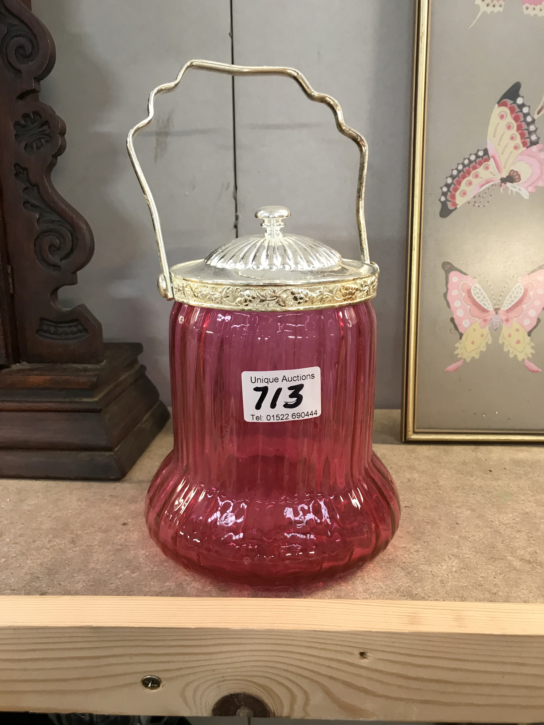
Question: How wide is the silver plated swing handle seen at (248,71), for grasping purposes? No need to be exact.
Answer: roughly 12cm

Question: What depth does the camera see the cranberry glass biscuit barrel seen at (273,401) at? No need to be exact.
Answer: roughly 34cm

Question: Checking: how far is the cranberry glass biscuit barrel seen at (273,401) from the silver plated swing handle seen at (248,71)? No need to be exact.
Answer: roughly 17cm

